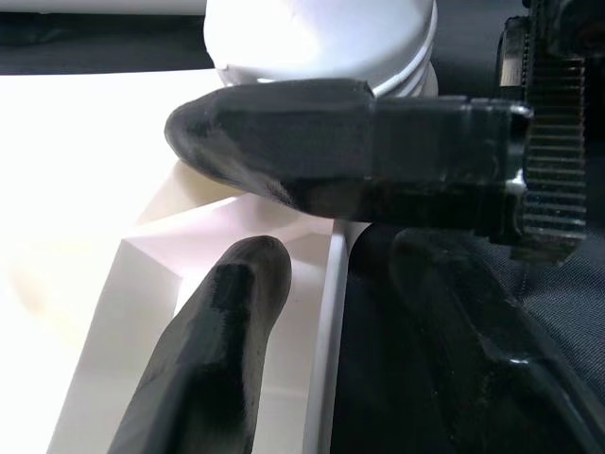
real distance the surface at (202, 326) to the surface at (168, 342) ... 0.7cm
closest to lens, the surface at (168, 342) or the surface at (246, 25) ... the surface at (168, 342)
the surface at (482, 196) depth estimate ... 6.0cm
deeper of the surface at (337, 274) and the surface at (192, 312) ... the surface at (337, 274)
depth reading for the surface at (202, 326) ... 6.1cm
